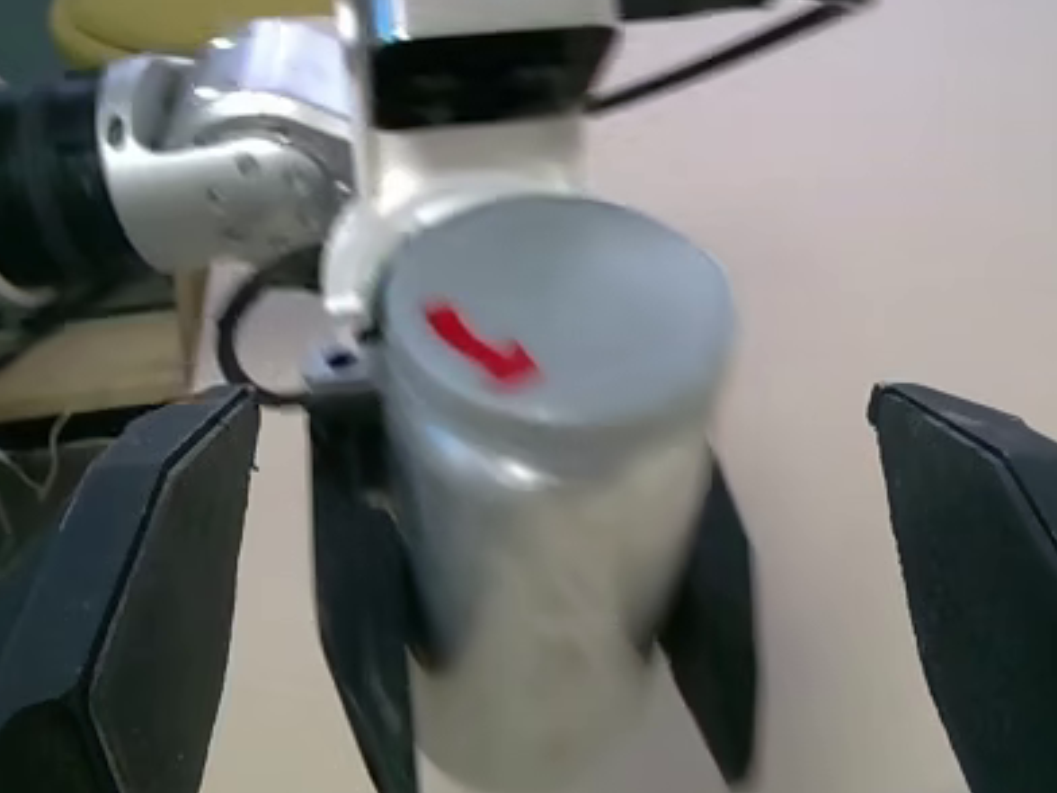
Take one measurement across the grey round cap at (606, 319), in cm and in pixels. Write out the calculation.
Real size ≈ 4.9 cm
Edge pixels: (381, 319), (732, 319)
Apparent size = 732 − 381 = 351 px
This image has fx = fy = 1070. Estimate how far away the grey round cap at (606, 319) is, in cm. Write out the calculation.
Distance from the camera = focal length × real size / apparent size = 1070 × 4.9 / 351 = 14.9 cm
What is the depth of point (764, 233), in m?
0.494
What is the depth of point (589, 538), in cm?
15.2
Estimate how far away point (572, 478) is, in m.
0.143
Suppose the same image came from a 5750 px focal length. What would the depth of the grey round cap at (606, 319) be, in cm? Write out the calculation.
Distance from the camera = focal length × real size / apparent size = 5750 × 4.9 / 351 = 80.3 cm
